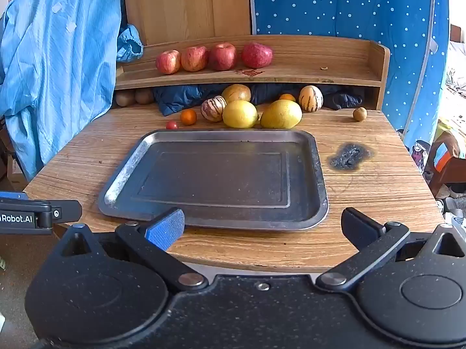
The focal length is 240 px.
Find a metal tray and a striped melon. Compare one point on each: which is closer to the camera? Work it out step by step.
Metal tray: at (228, 178), depth: about 33.1 cm
Striped melon: at (311, 97), depth: about 46.0 cm
Comparison: 33.1 < 46.0
Closer: metal tray
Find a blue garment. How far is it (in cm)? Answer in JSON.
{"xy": [81, 45], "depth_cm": 41.4}
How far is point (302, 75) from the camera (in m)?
0.48
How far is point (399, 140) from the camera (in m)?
0.39
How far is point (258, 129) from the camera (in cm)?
40.6
